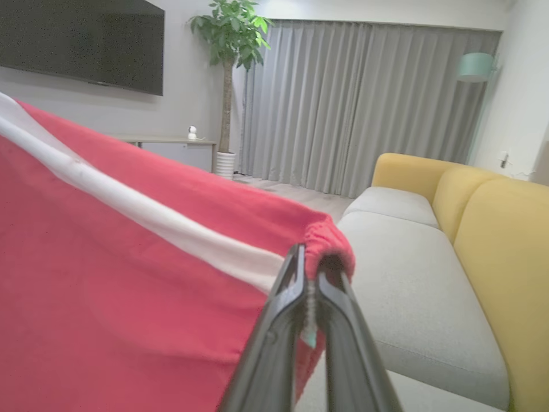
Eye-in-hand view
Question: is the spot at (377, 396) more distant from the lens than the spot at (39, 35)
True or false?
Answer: False.

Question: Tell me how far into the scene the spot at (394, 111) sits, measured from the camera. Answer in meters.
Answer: 3.38

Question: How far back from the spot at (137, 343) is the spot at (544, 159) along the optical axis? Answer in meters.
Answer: 1.14

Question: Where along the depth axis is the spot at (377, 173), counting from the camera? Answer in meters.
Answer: 2.80

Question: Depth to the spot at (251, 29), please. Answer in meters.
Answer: 3.14

